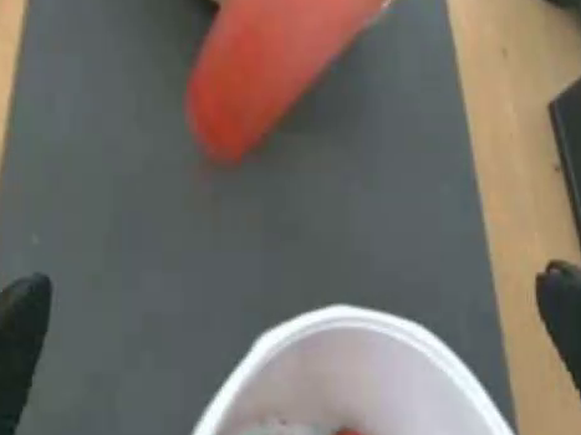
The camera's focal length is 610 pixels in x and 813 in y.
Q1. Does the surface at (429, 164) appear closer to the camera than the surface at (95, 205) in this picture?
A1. nope

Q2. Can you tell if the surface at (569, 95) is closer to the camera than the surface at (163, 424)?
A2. nope

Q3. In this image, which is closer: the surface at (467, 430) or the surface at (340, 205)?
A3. surface at (467, 430)

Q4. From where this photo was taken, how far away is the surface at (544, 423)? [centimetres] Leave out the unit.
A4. 51.6

